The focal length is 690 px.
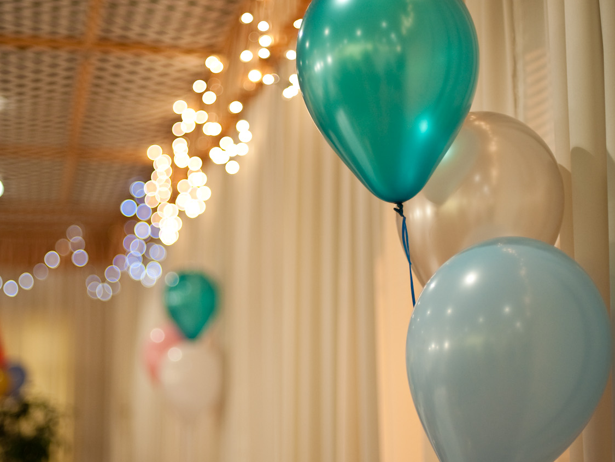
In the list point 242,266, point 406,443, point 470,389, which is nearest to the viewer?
point 470,389

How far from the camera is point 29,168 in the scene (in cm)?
588

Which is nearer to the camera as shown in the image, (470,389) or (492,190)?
(470,389)

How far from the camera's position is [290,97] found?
291cm

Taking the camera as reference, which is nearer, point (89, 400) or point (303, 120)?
point (303, 120)

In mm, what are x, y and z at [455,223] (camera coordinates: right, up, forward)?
(287, 14, 1352)

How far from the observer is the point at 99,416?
27.2 feet

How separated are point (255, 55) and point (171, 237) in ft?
5.89

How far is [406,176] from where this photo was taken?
4.18 feet

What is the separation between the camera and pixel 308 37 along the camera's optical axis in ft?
4.58

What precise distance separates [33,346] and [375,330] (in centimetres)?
706

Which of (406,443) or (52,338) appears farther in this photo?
(52,338)

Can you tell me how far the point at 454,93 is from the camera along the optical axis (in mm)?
1272

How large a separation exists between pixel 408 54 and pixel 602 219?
0.49 m

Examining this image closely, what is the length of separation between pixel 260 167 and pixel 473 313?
2850mm

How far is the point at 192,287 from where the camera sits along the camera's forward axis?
432 centimetres

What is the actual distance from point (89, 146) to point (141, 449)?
3.20m

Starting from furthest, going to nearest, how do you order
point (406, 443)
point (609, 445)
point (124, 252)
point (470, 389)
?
point (124, 252)
point (406, 443)
point (609, 445)
point (470, 389)

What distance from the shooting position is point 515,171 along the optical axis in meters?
1.30

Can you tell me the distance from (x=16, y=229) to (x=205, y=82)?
4727mm

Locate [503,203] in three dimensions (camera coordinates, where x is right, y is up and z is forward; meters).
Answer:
(0.37, 0.05, 1.30)

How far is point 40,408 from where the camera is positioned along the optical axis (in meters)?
7.79

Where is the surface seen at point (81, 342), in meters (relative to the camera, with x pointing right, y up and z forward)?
(-2.78, -1.37, 8.36)
